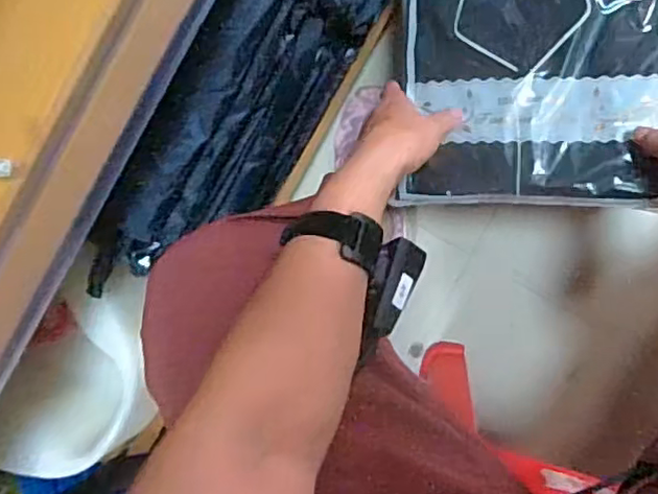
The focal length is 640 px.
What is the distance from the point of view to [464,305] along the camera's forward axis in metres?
0.89

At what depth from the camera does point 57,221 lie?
1.539 ft

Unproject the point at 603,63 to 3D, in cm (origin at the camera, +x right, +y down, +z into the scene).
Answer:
(24.2, -16.1, 51.4)

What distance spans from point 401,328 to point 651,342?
0.33 metres

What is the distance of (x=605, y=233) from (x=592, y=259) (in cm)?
4.0

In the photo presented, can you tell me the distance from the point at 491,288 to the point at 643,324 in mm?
208

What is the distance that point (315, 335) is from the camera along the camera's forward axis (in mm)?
399

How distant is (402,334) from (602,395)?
0.28m

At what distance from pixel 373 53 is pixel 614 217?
392 mm

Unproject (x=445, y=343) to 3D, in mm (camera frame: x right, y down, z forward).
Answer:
(165, 130, 886)

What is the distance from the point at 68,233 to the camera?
47.7 centimetres

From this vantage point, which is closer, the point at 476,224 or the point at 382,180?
the point at 382,180

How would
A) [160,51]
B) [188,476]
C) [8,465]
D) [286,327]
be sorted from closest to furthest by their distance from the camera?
[188,476] < [286,327] < [160,51] < [8,465]

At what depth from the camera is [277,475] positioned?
1.184 ft

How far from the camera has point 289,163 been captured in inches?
31.48

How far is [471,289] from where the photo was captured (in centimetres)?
88.4

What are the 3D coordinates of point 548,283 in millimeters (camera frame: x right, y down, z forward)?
(305, 52, 852)

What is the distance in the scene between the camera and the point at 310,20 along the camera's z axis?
602mm

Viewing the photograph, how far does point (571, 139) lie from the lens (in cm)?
52.3

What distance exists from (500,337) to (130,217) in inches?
20.72

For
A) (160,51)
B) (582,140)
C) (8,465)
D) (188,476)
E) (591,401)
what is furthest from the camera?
(591,401)

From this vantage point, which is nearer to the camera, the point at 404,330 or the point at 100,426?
the point at 100,426

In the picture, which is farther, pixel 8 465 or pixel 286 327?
pixel 8 465
